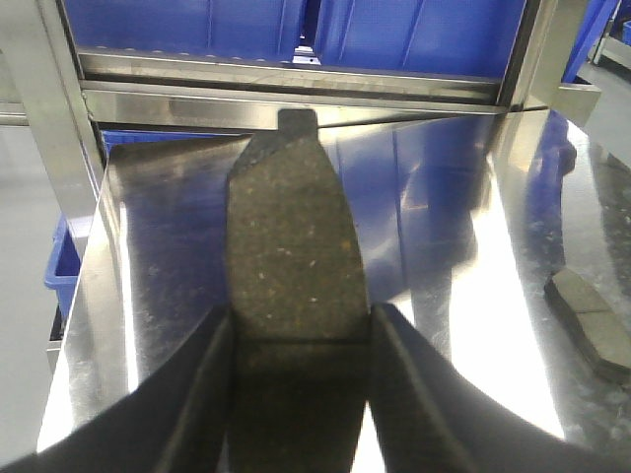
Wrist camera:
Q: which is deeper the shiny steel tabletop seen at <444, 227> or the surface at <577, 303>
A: The shiny steel tabletop seen at <444, 227> is the more distant one.
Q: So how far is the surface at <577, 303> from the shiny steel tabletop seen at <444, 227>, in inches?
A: 5.4in
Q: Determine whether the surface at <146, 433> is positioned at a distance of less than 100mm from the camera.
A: Yep.
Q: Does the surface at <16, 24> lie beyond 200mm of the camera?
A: Yep.
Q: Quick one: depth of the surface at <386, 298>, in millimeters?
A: Somewhere near 414mm.
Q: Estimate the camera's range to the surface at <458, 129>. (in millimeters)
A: That's 666mm.
